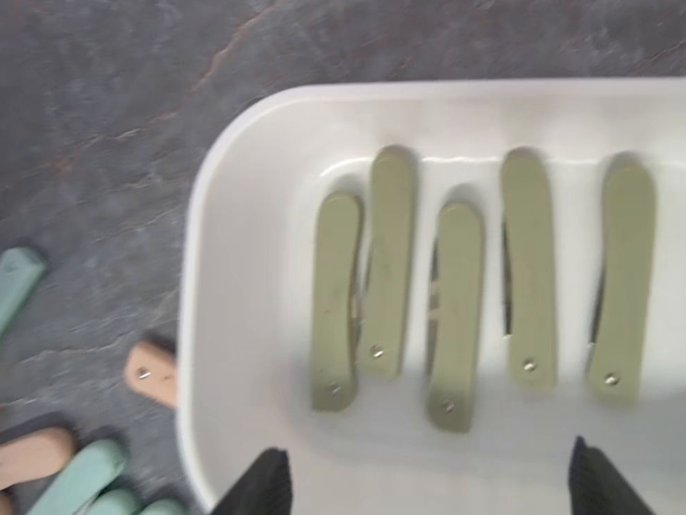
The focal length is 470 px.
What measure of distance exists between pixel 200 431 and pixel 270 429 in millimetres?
41

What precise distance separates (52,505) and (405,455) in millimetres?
188

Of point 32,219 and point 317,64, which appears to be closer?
point 317,64

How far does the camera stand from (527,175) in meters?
0.210

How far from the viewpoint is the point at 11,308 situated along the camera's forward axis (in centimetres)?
30.3

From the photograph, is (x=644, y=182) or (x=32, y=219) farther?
(x=32, y=219)

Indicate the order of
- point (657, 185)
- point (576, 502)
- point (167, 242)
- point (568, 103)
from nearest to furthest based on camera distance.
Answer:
point (576, 502) < point (568, 103) < point (657, 185) < point (167, 242)

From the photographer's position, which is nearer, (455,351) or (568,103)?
(568,103)

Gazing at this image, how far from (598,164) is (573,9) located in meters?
0.073

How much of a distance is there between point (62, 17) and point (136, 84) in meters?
0.064

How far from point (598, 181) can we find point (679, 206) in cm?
3.7

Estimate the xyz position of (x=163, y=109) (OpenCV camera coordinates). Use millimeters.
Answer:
(-96, -78, 277)

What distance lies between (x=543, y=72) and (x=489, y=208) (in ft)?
0.223

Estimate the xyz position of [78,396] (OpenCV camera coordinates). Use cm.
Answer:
(-13.9, 6.8, 29.3)

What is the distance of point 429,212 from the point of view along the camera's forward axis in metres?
0.231

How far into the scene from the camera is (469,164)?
0.222m

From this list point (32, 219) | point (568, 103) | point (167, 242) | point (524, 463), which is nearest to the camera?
point (568, 103)

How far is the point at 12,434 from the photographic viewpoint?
12.08 inches

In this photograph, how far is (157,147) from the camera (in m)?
0.278

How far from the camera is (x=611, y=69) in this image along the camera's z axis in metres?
0.202

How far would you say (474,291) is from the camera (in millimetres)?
217

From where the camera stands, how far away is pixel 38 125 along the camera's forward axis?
302 mm

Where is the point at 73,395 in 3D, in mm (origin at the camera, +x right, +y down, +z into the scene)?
(-142, 68, 294)
